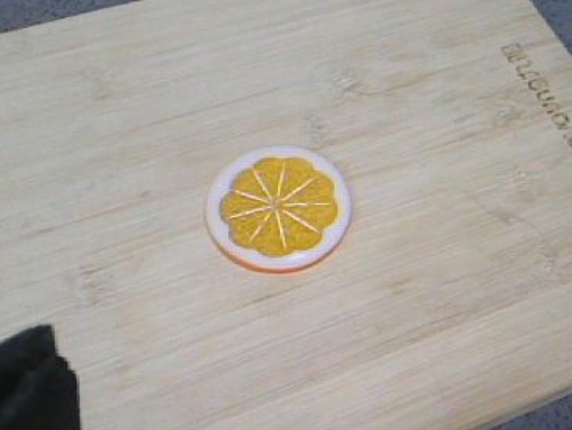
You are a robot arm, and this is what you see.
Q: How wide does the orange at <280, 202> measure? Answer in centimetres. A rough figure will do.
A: 6
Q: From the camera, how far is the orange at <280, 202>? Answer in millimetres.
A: 304
